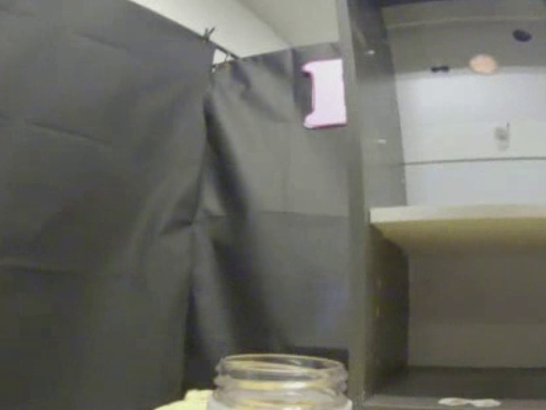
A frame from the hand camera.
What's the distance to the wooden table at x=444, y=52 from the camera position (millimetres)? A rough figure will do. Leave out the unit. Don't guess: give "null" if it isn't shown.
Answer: null
